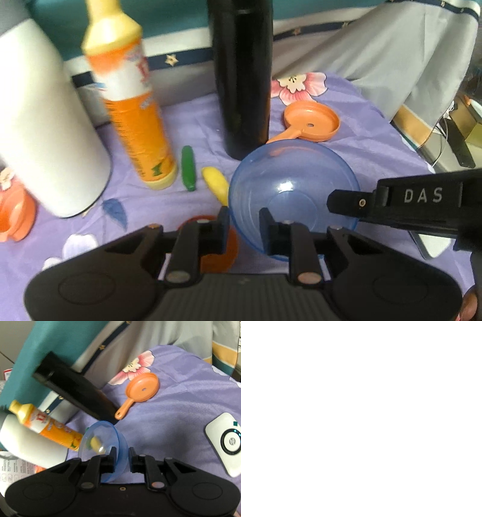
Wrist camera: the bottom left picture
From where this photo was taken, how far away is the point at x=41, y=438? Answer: 0.325m.
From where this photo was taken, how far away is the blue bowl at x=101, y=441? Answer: 0.183m.
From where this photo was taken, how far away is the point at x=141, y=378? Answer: 0.322m.
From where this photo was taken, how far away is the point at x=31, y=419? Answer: 0.222m.
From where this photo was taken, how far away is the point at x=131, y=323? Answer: 0.232m.
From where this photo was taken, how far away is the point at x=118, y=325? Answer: 0.218m.
